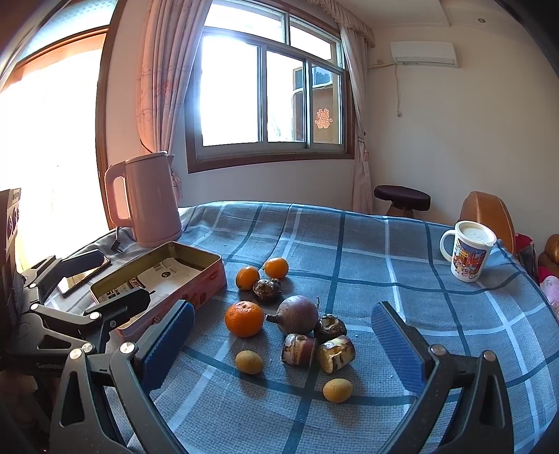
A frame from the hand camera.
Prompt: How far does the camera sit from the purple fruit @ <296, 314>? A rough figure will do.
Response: Roughly 22 centimeters.

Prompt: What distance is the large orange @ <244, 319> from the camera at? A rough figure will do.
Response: 23 centimeters or so.

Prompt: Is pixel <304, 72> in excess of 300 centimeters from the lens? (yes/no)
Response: No.

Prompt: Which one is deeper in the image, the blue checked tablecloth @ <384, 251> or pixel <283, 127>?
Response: Pixel <283, 127> lies farther out.

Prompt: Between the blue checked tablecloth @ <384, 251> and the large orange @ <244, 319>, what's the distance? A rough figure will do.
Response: 33 centimeters or so.

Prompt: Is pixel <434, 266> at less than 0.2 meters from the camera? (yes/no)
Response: No.

